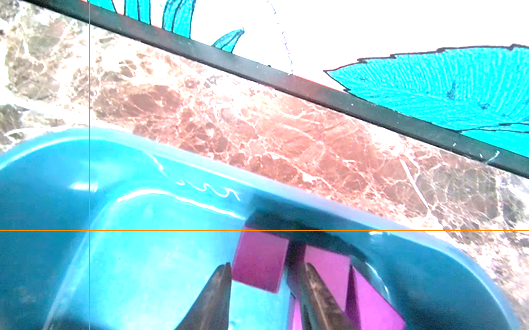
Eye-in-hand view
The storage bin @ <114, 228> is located 0.109 m from the end effector's fingertips.
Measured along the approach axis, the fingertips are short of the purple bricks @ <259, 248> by 0.015 m.
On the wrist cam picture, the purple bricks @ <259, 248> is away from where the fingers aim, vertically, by 0.001 m up.
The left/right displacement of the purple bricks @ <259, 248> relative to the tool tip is 0.002 m to the left.
